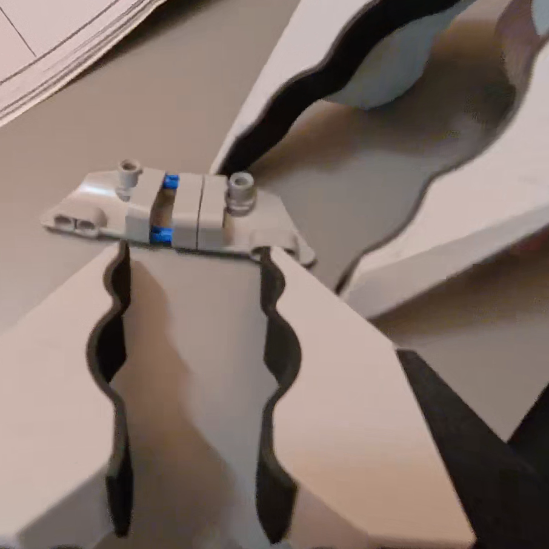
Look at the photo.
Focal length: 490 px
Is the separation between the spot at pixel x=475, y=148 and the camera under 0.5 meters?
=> yes
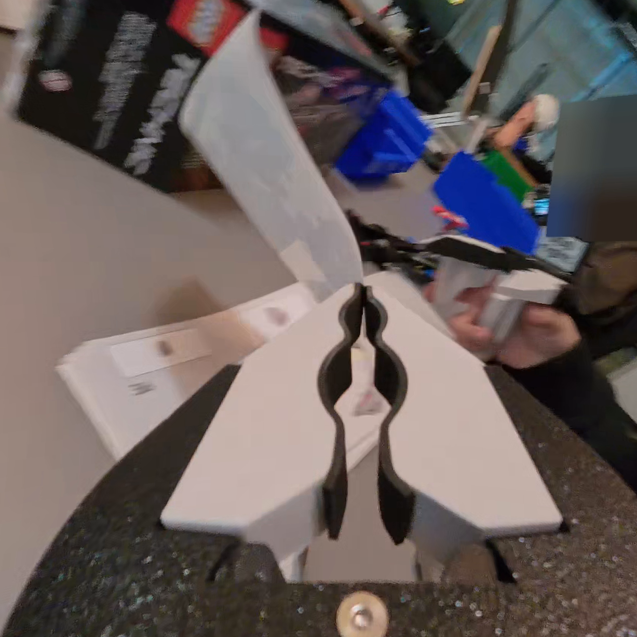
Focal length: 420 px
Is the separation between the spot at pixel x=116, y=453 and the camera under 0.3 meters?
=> yes
